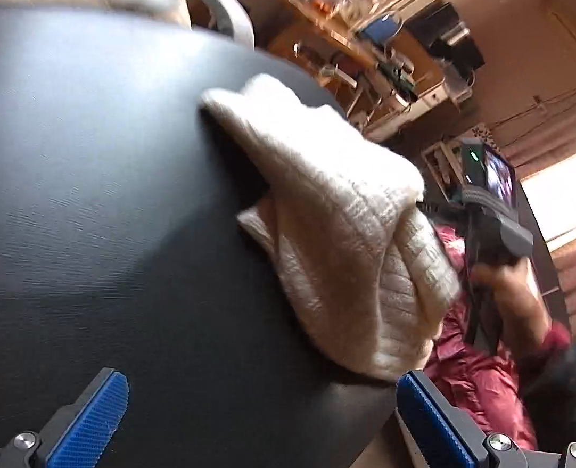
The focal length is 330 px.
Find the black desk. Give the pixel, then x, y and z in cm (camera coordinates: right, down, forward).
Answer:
[37,197], at (-15.9, -2.9, 16.5)

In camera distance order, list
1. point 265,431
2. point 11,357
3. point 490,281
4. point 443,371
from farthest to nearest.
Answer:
point 443,371 → point 490,281 → point 265,431 → point 11,357

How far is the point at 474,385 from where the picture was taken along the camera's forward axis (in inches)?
29.45

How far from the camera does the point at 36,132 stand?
7.07 inches

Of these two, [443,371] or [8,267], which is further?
[443,371]

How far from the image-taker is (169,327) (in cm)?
19.3

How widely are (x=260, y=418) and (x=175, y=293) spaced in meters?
0.108

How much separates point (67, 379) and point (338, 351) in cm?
22.0

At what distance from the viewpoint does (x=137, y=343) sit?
0.571ft

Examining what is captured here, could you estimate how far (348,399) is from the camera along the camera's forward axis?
0.277 metres

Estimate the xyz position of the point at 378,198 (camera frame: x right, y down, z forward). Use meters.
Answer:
(0.075, -0.030, 0.265)

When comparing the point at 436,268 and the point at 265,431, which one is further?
the point at 436,268

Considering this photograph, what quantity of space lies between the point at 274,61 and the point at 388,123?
4.850ft

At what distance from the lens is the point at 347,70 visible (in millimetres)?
1213

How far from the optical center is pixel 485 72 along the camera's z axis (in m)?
2.005

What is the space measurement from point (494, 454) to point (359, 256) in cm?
20.3

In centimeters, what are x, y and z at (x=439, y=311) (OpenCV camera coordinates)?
(14.7, 7.0, 28.4)

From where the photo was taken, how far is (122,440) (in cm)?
13.8
